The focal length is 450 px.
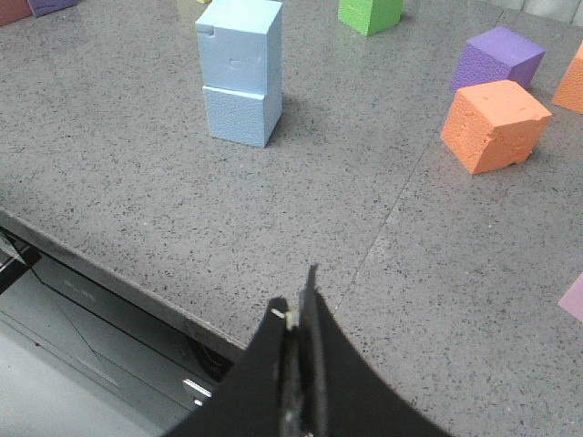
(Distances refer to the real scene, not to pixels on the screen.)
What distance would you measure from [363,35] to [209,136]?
278 millimetres

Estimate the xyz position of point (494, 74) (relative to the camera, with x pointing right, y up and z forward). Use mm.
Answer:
(214, 140, 472)

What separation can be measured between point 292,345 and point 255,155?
0.367 m

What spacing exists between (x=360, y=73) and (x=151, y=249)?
33.2 cm

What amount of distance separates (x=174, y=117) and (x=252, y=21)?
149 mm

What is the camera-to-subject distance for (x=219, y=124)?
0.446m

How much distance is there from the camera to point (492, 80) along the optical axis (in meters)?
0.478

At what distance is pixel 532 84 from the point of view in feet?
1.773

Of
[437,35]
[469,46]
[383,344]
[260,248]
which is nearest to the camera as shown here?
[383,344]

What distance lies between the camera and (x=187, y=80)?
20.66 inches

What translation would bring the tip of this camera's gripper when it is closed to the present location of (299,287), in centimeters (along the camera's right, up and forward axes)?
(0.5, -3.0, 23.3)

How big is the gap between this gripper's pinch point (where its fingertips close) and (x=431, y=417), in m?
0.220

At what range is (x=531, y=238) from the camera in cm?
38.7

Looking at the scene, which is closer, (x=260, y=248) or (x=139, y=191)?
(x=260, y=248)

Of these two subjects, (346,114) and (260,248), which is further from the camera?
(346,114)

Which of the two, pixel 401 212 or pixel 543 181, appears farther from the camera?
pixel 543 181

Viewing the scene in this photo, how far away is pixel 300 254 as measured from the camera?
14.55 inches

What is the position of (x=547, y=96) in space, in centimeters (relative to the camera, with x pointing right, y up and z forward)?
(30.0, 12.9, 52.4)

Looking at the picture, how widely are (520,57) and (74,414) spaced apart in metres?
1.112

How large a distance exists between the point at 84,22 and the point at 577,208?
24.40 inches

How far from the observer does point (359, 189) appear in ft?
1.374

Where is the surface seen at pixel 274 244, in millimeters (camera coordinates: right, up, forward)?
(-12, -31, 375)

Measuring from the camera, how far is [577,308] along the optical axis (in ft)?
1.099

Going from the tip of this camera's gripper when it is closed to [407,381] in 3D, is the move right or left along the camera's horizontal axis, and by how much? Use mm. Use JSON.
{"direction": "right", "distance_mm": 77}

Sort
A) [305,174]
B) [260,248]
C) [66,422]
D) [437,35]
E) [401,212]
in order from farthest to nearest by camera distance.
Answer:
[66,422] > [437,35] > [305,174] > [401,212] > [260,248]

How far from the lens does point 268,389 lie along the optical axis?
74 mm

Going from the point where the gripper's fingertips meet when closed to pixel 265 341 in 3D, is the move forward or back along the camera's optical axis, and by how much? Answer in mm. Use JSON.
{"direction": "back", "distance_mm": 27}
